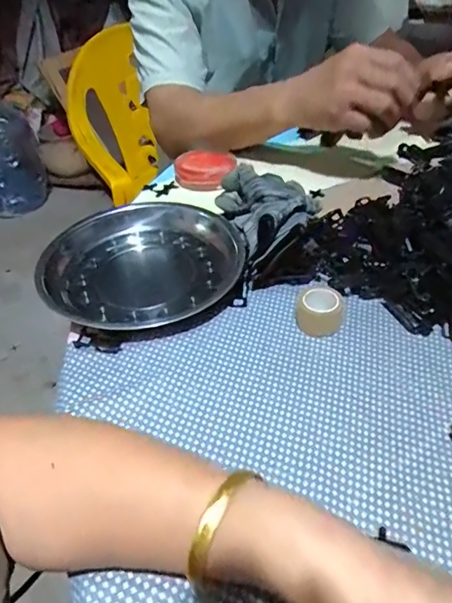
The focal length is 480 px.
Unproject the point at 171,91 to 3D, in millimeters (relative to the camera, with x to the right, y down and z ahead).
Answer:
(-80, -309, 703)

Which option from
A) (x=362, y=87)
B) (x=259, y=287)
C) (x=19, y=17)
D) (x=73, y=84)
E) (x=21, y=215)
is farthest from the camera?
(x=21, y=215)

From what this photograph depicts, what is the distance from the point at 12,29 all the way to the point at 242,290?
7.816 ft

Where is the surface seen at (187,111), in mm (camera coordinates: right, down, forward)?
(-55, -270, 678)

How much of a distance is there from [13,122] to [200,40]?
1804mm

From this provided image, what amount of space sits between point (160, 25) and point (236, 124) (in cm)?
23.7

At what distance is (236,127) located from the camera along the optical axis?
0.629 m

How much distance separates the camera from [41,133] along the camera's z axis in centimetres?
254.0

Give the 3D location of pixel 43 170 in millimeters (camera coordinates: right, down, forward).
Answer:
(-890, -638, 2319)

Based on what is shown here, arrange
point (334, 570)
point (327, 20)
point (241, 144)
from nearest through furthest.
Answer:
point (334, 570) < point (241, 144) < point (327, 20)

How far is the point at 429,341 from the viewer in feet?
1.287

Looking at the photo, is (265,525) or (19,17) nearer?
(265,525)

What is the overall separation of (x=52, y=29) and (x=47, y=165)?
2.095 feet

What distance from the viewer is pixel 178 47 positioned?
71.7 cm

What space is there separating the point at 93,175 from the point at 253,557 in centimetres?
235.7

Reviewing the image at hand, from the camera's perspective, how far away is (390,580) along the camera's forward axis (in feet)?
0.575

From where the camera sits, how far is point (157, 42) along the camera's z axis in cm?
73.6

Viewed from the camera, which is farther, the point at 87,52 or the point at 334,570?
the point at 87,52

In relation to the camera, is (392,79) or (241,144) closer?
(392,79)

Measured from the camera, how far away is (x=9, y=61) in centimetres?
236.2

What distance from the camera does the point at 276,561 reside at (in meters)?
0.191

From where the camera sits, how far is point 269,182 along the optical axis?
0.466m

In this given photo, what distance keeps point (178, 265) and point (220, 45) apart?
538 mm
